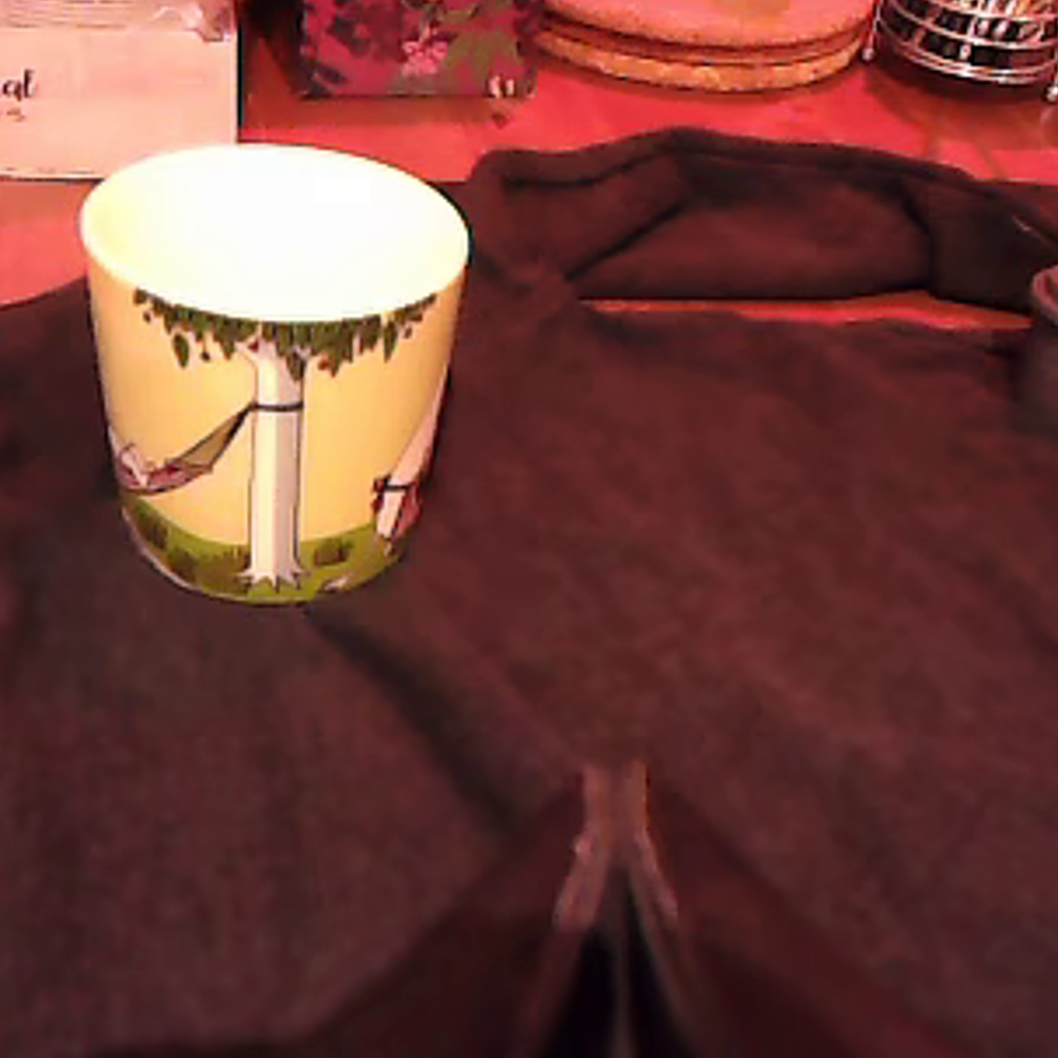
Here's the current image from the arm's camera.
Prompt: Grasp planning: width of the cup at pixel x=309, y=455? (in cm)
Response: Close to 7.3 centimeters.

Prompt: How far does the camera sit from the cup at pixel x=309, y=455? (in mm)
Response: 335 millimeters or so.

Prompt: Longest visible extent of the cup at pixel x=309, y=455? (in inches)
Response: I make the cup at pixel x=309, y=455 about 4.2 inches.

